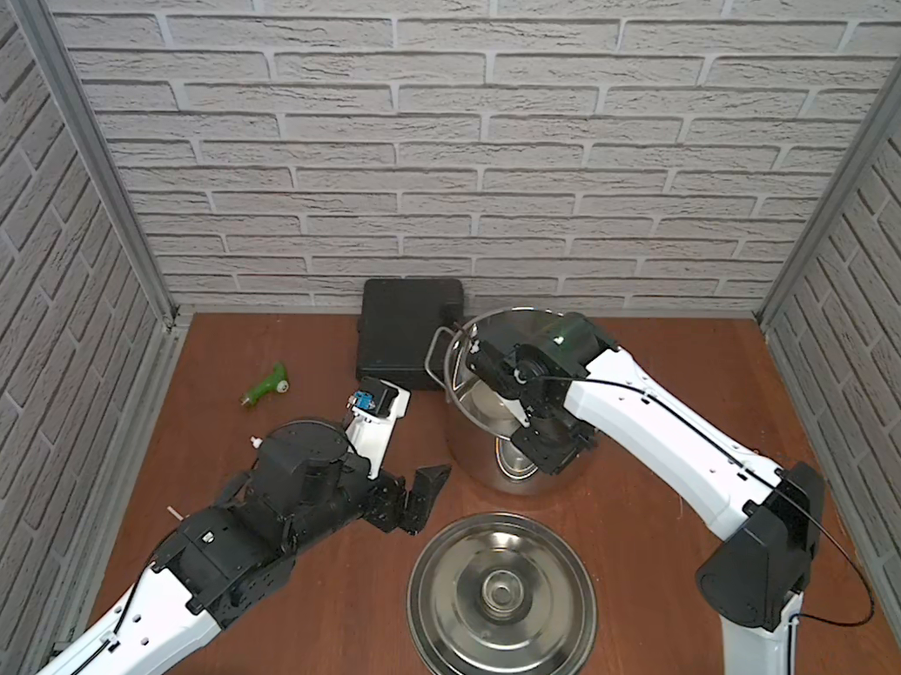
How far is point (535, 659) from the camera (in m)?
0.815
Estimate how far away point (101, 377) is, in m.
1.040
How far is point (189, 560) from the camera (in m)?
0.488
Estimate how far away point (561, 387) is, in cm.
57.1
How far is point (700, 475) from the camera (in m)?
0.507
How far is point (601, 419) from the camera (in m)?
0.563
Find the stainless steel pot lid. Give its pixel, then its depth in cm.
(503, 605), 85.8 cm
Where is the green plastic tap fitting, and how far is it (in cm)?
(276, 380), 109.3 cm
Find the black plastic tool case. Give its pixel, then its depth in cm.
(399, 317), 116.0 cm
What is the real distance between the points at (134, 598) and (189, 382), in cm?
72.7
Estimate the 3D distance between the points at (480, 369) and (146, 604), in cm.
38.2
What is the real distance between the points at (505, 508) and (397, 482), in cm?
41.2
